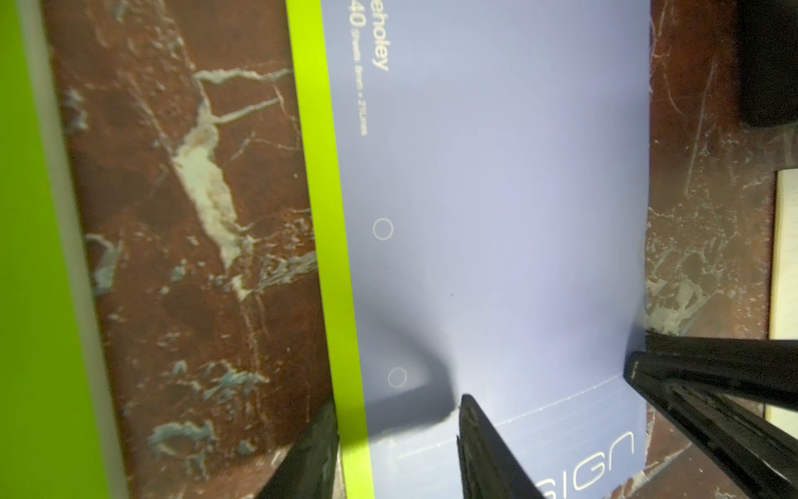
1. How far laterally do the gripper fingers have to travel to be aligned with the notebook at (475, 109) in centimeters? Answer in JSON. Positive means left.
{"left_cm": -3}
2. Distance from the jaw tips to the notebook at (475, 109) along the approach axis in centimeters? Answer in JSON.
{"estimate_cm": 4}
3. State the up/down offset of the notebook at (475, 109) from the gripper's pointing line in the gripper's frame. (in centimeters) Answer in JSON. Positive means down.
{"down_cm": -8}
